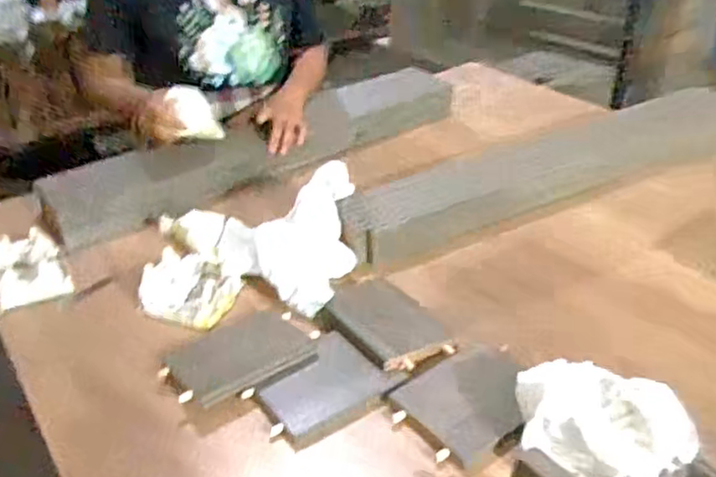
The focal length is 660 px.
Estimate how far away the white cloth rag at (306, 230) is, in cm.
95.1
